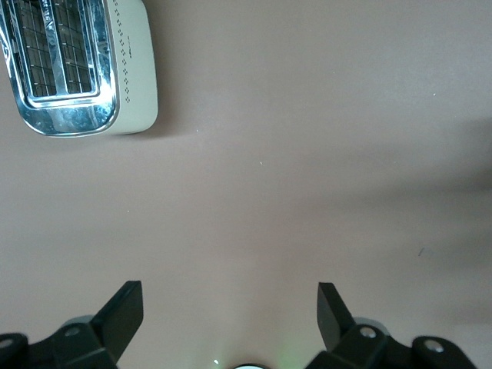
**Question:** how far from the toaster are the gripper tips right now
A: 434 millimeters B: 274 millimeters C: 173 millimeters
**Answer:** A

